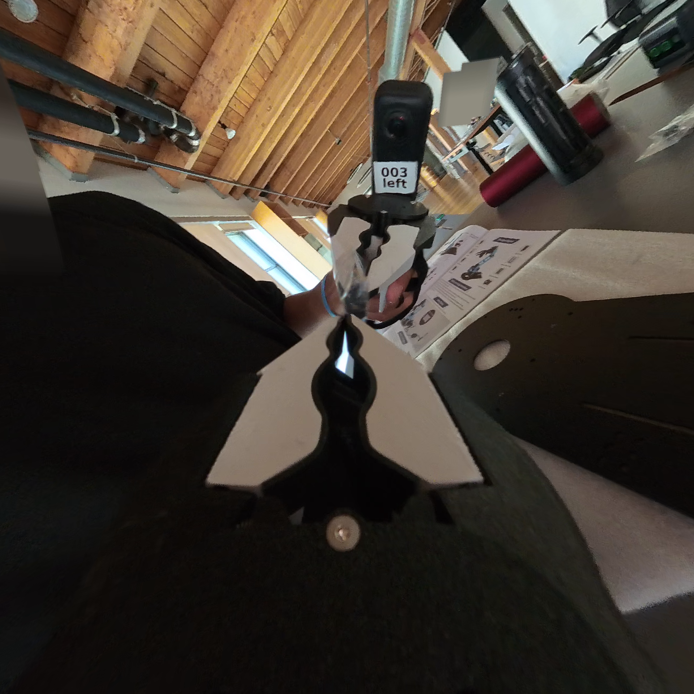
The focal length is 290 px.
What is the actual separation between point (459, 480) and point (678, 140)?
18.03 inches

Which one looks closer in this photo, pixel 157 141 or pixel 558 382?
pixel 558 382

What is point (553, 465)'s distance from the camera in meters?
0.176

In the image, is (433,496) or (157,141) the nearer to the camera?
(433,496)

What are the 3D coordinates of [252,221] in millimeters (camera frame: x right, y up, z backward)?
(-1567, 2082, -4826)

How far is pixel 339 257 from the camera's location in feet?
0.643

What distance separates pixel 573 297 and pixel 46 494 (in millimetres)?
399

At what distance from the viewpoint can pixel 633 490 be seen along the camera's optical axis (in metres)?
0.139

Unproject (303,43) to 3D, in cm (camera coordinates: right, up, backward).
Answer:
(-53.9, 378.2, -363.3)

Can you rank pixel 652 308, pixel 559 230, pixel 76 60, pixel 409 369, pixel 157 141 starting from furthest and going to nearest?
pixel 157 141 → pixel 76 60 → pixel 559 230 → pixel 652 308 → pixel 409 369

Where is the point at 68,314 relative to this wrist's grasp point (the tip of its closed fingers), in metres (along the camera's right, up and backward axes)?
(-0.205, 0.009, -0.063)

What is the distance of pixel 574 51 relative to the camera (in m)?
4.726

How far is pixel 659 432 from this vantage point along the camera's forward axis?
14.6 centimetres

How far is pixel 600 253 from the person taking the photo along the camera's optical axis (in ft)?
0.890

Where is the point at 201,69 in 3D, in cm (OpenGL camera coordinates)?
(-144.0, 275.6, -288.8)

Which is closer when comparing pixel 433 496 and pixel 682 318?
pixel 433 496

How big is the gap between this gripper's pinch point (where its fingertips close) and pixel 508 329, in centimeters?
22.1

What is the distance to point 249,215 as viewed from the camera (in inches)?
193.22

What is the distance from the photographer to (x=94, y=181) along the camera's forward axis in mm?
2532

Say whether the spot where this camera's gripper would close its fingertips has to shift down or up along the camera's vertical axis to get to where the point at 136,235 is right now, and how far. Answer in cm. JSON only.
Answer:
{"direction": "up", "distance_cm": 9.8}

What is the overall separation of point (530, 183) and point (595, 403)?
56.4 centimetres

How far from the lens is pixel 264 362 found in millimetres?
316

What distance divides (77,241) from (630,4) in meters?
6.466

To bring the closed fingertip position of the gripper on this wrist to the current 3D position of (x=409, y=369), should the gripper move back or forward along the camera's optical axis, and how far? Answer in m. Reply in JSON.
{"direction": "back", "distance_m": 0.055}

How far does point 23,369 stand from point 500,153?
384.6 cm

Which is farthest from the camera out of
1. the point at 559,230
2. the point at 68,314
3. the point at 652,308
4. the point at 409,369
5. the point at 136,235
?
the point at 559,230

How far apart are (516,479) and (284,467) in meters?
0.052
